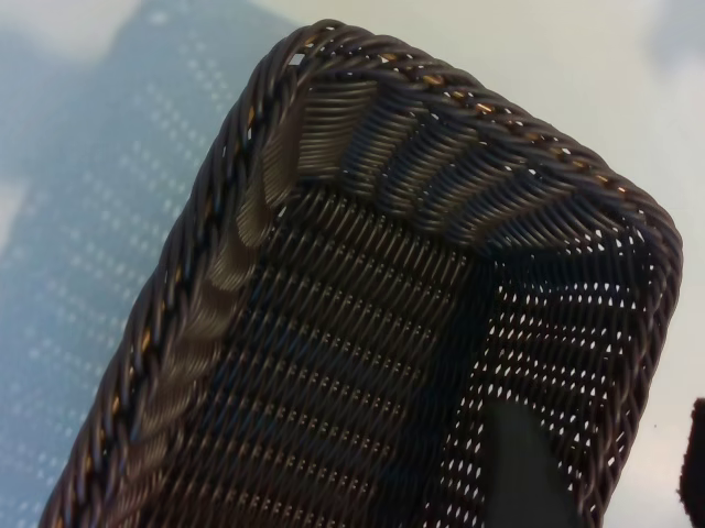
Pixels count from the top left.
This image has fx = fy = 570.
Estimate how far the spot at pixel x=388, y=329 lies from the spot at pixel x=238, y=496 in the physical scene.
=> 9.7cm.
Where along the depth axis is the spot at pixel x=427, y=17, counting from the camera?
=> 27.3cm.
Camera distance of the spot at pixel x=215, y=422?
=> 24.0cm.
